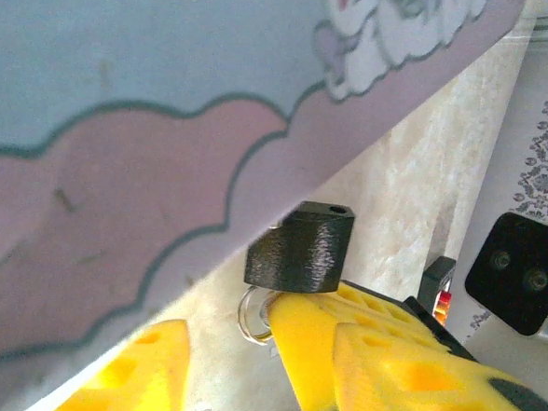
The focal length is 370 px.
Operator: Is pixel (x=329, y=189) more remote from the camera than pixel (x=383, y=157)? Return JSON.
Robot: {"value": false}
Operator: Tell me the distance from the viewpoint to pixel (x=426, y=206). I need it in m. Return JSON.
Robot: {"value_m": 0.360}
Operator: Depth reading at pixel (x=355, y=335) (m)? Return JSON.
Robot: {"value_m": 0.083}
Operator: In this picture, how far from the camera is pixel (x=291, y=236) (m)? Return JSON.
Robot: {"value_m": 0.113}
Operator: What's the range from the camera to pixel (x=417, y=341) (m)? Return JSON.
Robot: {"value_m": 0.130}
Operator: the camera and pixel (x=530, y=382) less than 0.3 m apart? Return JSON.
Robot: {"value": true}
